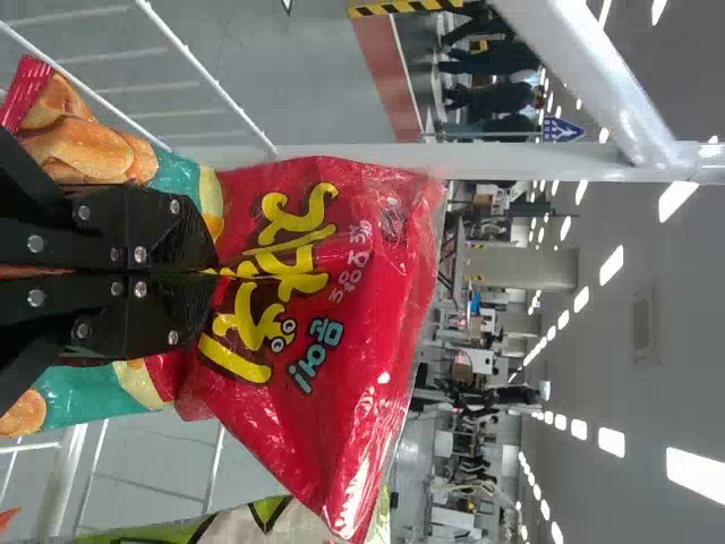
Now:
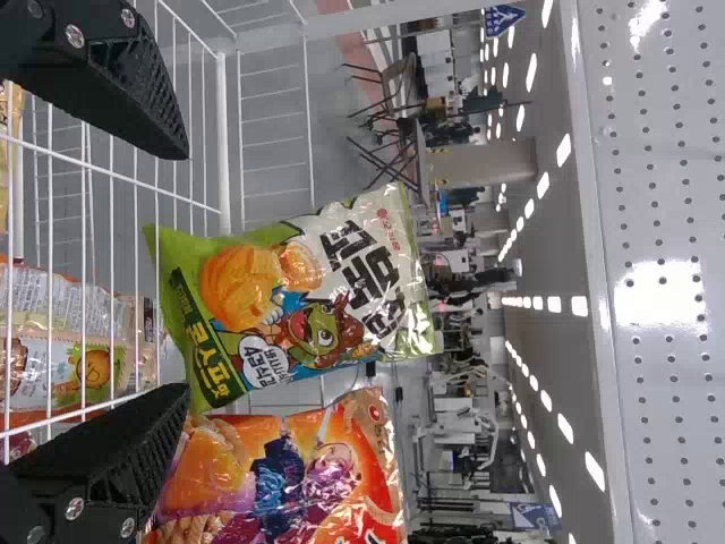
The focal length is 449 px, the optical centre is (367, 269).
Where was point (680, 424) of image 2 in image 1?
out of view
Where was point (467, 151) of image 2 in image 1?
[506, 252]
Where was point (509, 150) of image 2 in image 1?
[549, 258]
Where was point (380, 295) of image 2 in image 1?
out of view
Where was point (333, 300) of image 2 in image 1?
out of view
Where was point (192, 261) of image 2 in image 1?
out of view
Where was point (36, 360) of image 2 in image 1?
out of view
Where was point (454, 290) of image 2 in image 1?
[472, 397]
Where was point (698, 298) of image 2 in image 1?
out of view
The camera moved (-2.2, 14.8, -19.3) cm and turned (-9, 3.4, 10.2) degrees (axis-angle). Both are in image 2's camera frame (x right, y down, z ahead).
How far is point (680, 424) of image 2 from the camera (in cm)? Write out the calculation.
In image 1: out of view, so can't triangulate
Estimated depth ≈ 35.4 cm
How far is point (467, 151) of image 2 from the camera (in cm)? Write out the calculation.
In image 1: (506, 252)
Lens distortion: small
With the camera's turn undone = (506, 252) rotated by (9, -3.4, -10.2) degrees = (469, 159)
Shift in y = 159 − 151 = 8 px, too small to triangulate
Estimated depth ≈ 606.9 cm
